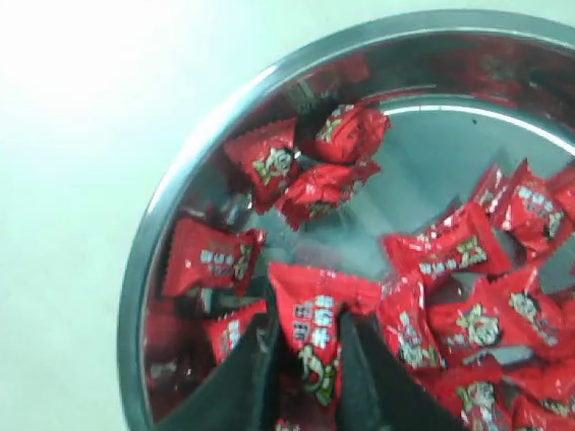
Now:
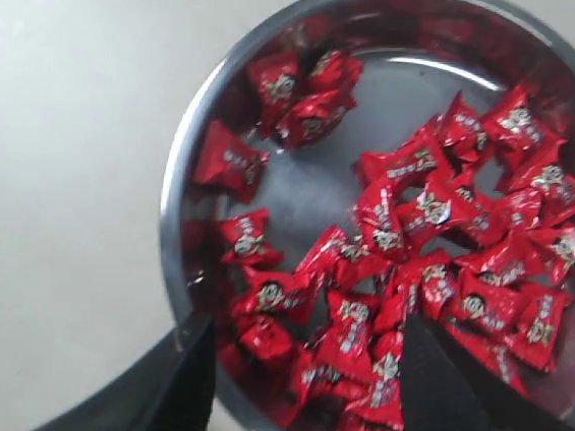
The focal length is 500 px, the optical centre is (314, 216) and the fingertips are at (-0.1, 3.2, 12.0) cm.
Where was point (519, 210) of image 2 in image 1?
out of view
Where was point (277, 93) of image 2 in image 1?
[269, 171]
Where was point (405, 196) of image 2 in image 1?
[444, 295]
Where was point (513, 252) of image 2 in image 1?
out of view
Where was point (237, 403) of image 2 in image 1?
out of view
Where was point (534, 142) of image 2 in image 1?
out of view
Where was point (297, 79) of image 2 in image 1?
[295, 152]
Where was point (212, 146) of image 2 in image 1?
[182, 251]
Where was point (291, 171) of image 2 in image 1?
[294, 257]
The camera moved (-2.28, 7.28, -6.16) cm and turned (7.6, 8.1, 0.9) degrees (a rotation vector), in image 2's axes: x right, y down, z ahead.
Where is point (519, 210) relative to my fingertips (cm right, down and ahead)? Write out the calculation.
Match in image 1: out of view, so can't triangulate
Estimated depth ~ 25.6 cm
Right of the camera = (x - centre x) * depth / focal length = (519 - 314) * 25.6 / 500 = 10.5 cm
Down from the camera = (y - centre y) * depth / focal length = (210 - 216) * 25.6 / 500 = -0.3 cm
Offset = (right, down, depth) - fingertips = (10.5, -0.3, 25.6) - (-0.1, 3.2, 12.0) = (10.6, -3.5, 13.6) cm
Is that point where the fingertips would close? no
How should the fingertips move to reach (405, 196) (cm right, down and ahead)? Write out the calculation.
Match in image 1: (444, 295)
Lens distortion: small
With the camera's turn undone = (444, 295) rotated by (-7.6, -8.1, -0.9) degrees = (375, 360)
Disparity in y = 360 - 196 = 164 px
Pixels from centre = 360 - 216 = 144 px
Depth = (focal length * move down - pixels from centre * move ahead) / disparity = (500 * 7.28 - 144 * (-6.16)) / 164 = (3640 - (-887.04)) / 164 = 4527.04 / 164 = 27.6 cm
Right of the camera = (x - centre x) * depth / focal length = (405 - 314) * 27.6 / 500 = 5.0 cm
Down from the camera = (y - centre y) * depth / focal length = (196 - 216) * 27.6 / 500 = -1.1 cm
Offset = (right, down, depth) - fingertips = (5.0, -1.1, 27.6) - (-0.1, 3.2, 12.0) = (5.1, -4.3, 15.6) cm
Is that point where the fingertips would close? no
